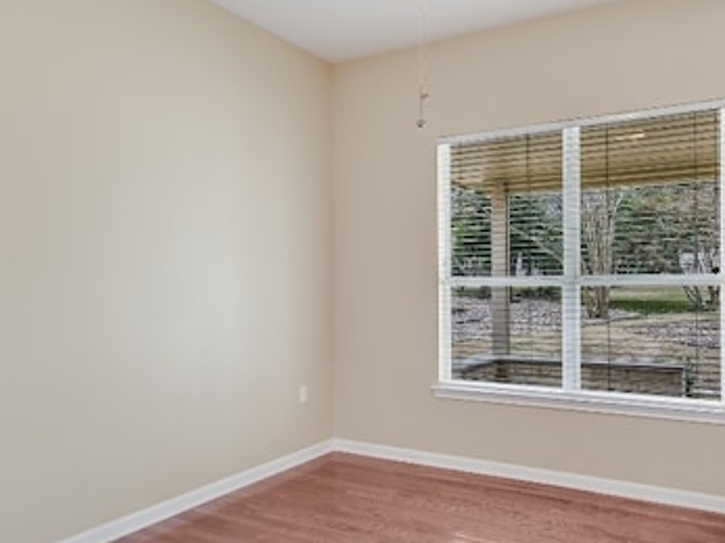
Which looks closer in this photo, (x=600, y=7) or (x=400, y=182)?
(x=600, y=7)

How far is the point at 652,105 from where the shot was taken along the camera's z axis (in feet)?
10.5

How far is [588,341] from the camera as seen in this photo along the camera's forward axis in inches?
139

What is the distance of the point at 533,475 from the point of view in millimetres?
3604

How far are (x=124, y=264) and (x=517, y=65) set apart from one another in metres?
2.48

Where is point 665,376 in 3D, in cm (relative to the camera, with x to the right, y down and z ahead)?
(169, 59, 326)

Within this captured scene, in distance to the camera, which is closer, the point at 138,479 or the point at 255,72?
the point at 138,479

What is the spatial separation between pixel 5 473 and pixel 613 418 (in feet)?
9.61

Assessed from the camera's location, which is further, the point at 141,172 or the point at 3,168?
the point at 141,172

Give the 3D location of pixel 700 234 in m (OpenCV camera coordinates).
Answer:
(1.82, -0.20, 3.14)

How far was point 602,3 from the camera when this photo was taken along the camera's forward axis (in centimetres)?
334

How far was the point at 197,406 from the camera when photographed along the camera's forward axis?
11.6 ft

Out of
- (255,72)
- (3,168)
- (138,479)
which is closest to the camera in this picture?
(3,168)

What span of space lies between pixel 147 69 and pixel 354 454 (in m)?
2.73

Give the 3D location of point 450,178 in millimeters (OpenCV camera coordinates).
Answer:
(598, -618, 4063)

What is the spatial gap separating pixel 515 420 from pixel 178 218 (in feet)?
7.43

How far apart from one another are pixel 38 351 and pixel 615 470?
294 cm

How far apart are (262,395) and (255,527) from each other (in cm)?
94

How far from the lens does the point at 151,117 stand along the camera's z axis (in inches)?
130

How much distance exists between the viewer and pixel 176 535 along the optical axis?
311 cm

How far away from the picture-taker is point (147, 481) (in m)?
3.27

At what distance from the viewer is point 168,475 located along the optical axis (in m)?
3.38

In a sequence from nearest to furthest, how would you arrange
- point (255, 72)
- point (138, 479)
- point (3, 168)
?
point (3, 168) < point (138, 479) < point (255, 72)
